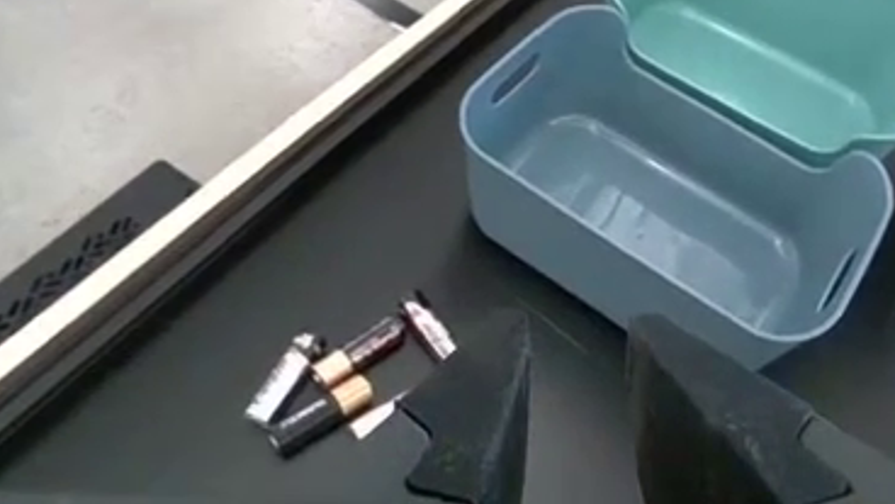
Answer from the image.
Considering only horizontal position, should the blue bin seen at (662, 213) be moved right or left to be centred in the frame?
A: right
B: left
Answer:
B
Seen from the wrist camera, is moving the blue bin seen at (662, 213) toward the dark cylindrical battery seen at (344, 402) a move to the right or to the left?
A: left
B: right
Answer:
A
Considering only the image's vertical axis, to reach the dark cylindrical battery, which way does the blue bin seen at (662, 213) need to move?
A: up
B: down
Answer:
B
